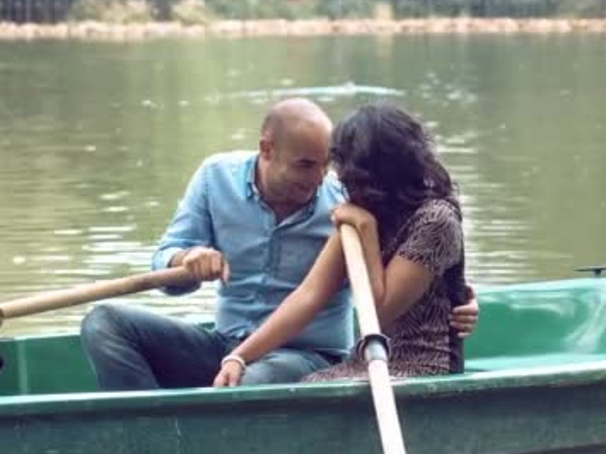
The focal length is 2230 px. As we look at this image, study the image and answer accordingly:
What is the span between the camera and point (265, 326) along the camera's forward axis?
20.7ft

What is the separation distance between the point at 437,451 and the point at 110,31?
51.6 m

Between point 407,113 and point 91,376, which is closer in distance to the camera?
point 407,113

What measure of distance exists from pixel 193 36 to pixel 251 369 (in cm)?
5049

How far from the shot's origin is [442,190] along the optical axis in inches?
245

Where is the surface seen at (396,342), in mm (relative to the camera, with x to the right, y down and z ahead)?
(266, 327, 6325)

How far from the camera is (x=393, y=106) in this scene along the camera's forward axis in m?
6.11

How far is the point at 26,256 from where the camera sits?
40.7 ft

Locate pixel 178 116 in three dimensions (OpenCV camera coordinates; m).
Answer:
(-1.35, -1.19, 24.22)

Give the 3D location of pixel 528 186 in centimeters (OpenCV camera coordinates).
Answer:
(162, -29, 1606)

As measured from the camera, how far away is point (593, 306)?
8103 mm

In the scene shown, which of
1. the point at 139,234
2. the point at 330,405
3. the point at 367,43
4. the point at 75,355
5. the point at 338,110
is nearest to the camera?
the point at 330,405

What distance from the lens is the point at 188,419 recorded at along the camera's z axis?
19.3 feet

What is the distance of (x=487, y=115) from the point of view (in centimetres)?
2412

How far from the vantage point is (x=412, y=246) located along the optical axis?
6.15 metres

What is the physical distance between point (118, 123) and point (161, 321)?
17.0 meters

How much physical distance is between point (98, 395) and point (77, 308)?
494 cm

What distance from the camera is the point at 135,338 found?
6460 millimetres

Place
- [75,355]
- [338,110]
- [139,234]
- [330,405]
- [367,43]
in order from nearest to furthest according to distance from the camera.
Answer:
[330,405] → [75,355] → [139,234] → [338,110] → [367,43]

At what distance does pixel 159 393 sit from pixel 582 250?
6.87 m

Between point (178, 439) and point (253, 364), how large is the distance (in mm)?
526

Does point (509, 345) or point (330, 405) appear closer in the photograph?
point (330, 405)

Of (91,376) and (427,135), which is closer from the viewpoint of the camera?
(427,135)
